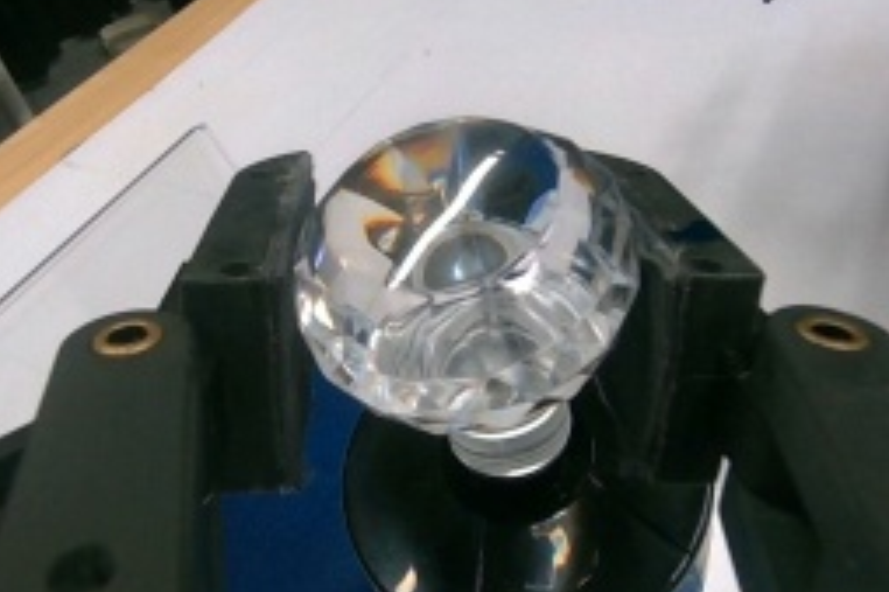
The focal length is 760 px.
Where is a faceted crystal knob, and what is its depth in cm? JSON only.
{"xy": [467, 274], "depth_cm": 8.8}
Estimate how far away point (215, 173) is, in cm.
26.5
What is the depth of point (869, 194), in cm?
30.9
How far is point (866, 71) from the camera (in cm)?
36.9
